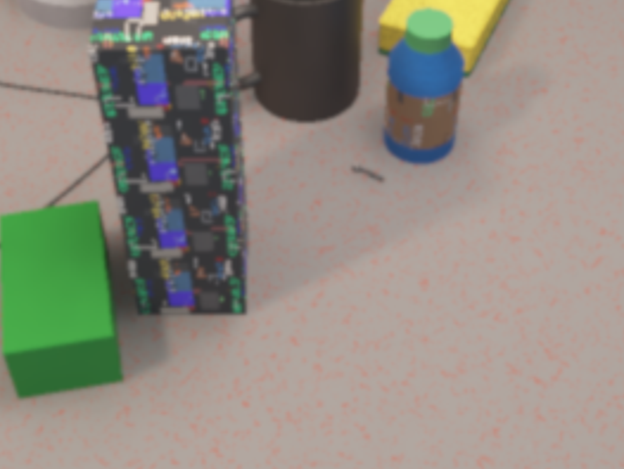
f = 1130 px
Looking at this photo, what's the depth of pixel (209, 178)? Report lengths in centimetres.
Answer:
59.7
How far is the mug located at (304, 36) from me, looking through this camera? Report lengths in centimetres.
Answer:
73.8
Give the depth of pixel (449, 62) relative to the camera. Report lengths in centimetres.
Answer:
71.7
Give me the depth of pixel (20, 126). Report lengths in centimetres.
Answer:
79.7
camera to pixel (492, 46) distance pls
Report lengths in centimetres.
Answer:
85.1
